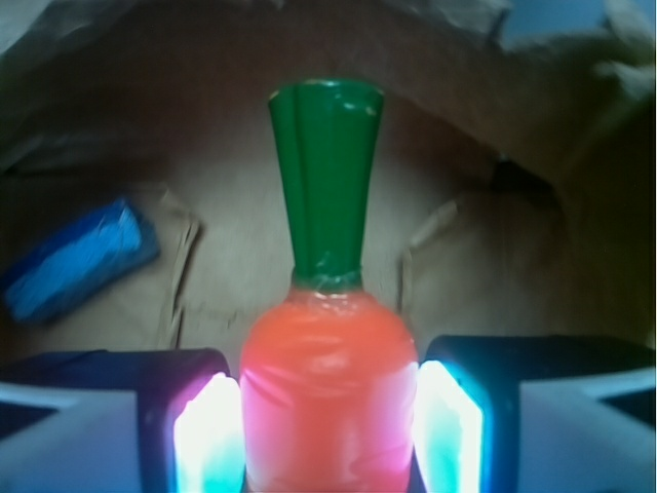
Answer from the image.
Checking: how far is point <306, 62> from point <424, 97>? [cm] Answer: 4.8 cm
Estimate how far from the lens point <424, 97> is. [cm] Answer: 10.9 cm
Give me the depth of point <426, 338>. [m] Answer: 0.154 m
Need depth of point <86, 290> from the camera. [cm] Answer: 13.9 cm
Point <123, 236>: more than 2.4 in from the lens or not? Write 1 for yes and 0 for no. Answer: 1
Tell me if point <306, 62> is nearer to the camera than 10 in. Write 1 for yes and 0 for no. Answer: 1
